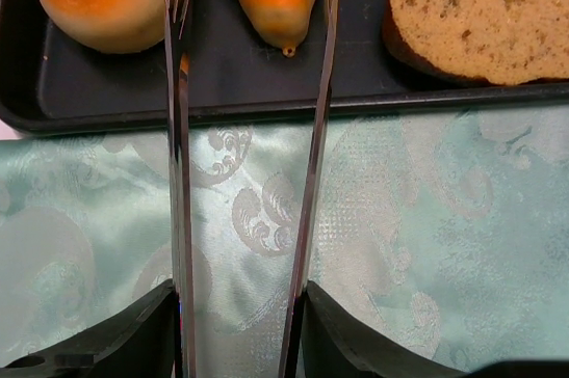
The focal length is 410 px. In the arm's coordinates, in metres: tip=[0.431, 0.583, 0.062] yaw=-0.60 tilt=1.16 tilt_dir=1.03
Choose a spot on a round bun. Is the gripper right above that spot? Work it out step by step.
Round bun: at (112, 21)
Spot straight below the gripper: (249, 299)
Gap right in the image ≈ -0.063 m
Gap up in the image ≈ 0.127 m
Image right, in the arm's axes = (cos(yaw), sin(yaw)) = (cos(-0.60), sin(-0.60)) = (0.825, -0.565)
Image up, in the arm's axes = (-sin(yaw), cos(yaw)) = (0.565, 0.825)
Move = gap right · image right + gap up · image up = -0.063 · (0.825, -0.565) + 0.127 · (0.565, 0.825) = (0.020, 0.140) m
Target = tip + move = (0.431, 0.583) + (0.020, 0.140) = (0.451, 0.723) m
Length of the move = √(0.020² + 0.140²) = 0.141 m
Lined up (within 0.02 m)? 0.141 ≥ 0.02, so no
